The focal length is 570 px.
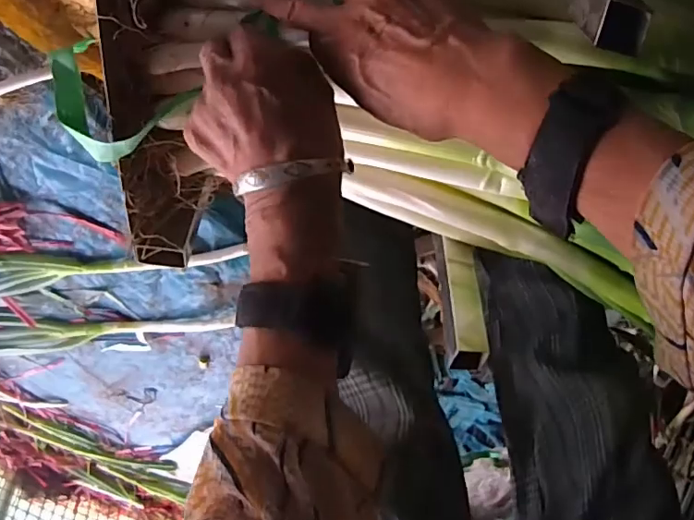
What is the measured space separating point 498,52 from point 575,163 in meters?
0.066

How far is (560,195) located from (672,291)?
0.059 metres

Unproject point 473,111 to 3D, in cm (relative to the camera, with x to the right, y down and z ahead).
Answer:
(5.7, -6.5, 24.1)

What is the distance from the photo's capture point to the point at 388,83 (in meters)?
0.269

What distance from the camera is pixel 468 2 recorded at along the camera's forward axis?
0.872 ft

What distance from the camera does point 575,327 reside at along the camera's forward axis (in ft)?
1.687

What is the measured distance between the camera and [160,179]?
38.7 centimetres

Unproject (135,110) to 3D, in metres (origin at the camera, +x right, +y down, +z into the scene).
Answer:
(-0.137, -0.096, 0.343)

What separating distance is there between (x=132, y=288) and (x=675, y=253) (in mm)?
940

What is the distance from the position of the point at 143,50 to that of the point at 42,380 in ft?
3.842

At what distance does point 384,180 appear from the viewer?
0.404 metres

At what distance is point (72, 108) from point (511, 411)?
46.4 centimetres

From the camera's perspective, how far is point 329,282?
11.21 inches

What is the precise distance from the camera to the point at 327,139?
0.984 ft

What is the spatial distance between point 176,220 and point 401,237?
1.085 ft

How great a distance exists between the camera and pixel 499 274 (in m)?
0.619

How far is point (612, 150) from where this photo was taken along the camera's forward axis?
199 millimetres

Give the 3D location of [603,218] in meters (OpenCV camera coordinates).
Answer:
(0.100, -0.014, 0.205)
